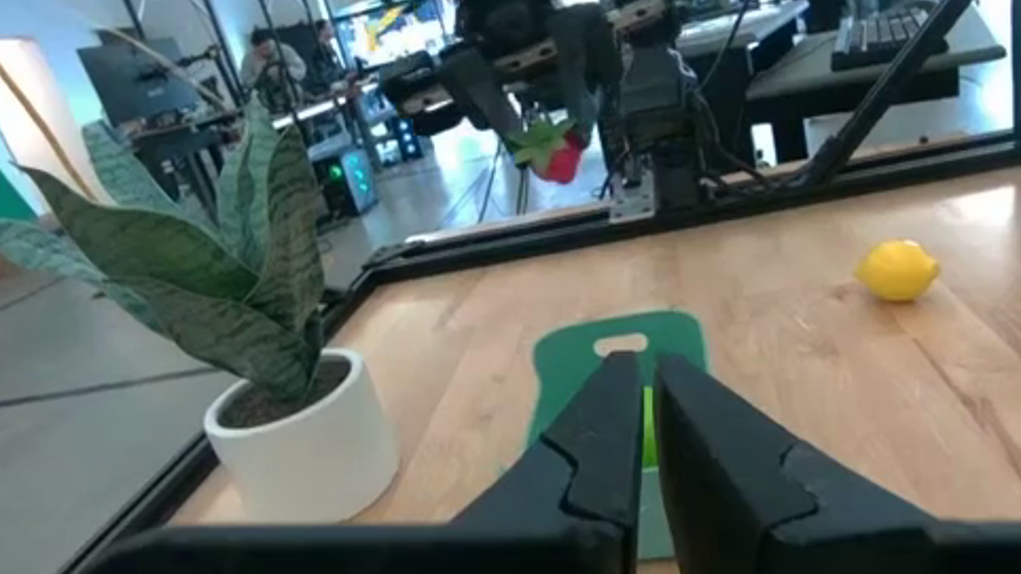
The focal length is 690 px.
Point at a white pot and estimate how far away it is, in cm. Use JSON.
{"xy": [312, 464], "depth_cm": 37.6}
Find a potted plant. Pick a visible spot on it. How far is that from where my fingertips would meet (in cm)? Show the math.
Where the fingertips would meet: at (651, 388), depth: about 11.0 cm
Potted plant: at (217, 280), depth: about 34.1 cm
Forward = object depth - fingertip depth = 34.1 - 11.0 = 23.1 cm
Right of the fingertips: about -19.5 cm
Down from the fingertips: about -1.3 cm
Straight-line distance = sqrt(forward^2 + right^2 + down^2) = sqrt(23.1^2 + (-19.5)^2 + (-1.3)^2) = 30.3 cm
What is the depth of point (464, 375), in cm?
53.6
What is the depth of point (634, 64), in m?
0.69
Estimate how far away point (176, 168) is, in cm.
373.9
